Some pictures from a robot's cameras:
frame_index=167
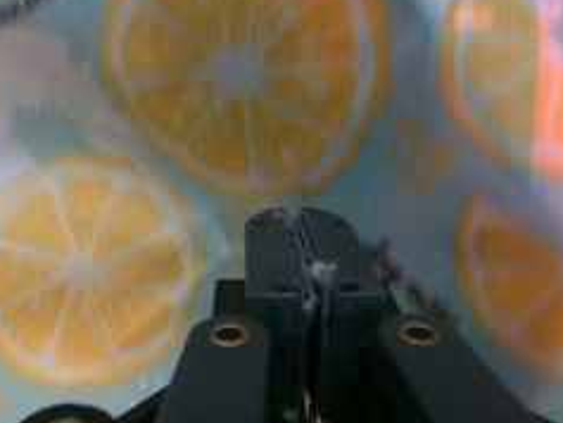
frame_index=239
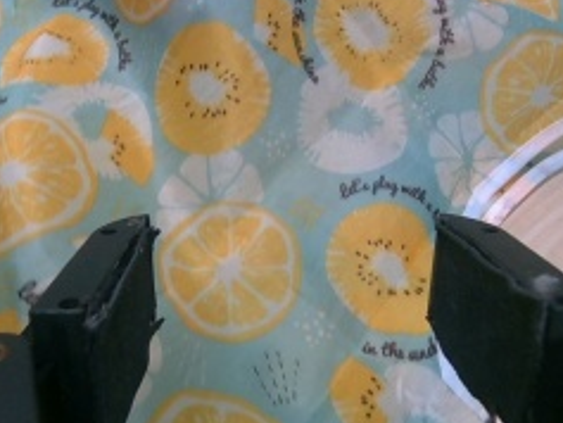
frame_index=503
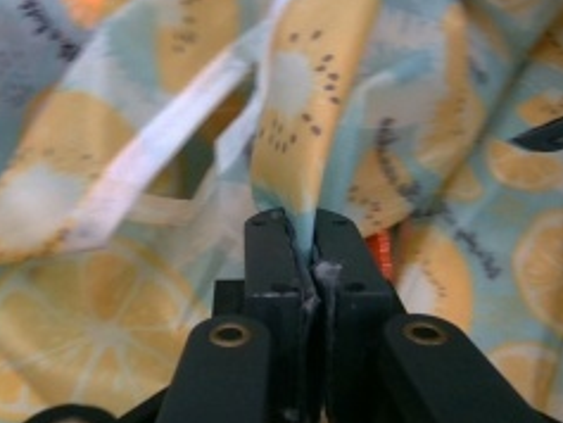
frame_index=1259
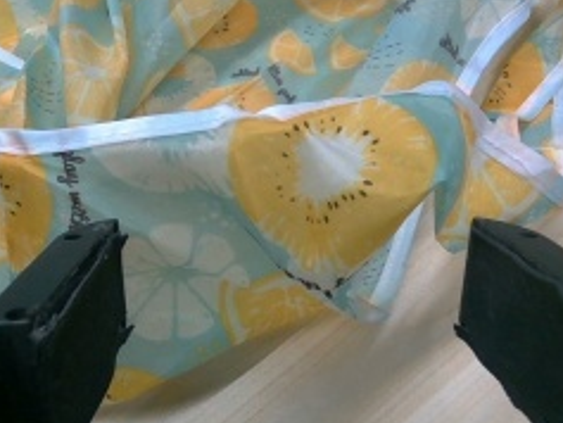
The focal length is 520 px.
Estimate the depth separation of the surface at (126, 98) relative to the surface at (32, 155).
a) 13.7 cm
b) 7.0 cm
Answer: b
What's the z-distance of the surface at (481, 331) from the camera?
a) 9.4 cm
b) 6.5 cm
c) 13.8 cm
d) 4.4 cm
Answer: a
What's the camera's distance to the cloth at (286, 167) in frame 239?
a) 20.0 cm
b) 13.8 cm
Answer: a
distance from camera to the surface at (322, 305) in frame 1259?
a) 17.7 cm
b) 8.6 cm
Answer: a
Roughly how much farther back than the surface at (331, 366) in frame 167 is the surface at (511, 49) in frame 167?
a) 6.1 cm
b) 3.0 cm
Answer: a
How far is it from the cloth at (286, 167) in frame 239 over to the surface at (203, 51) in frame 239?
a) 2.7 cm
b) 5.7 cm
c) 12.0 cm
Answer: b
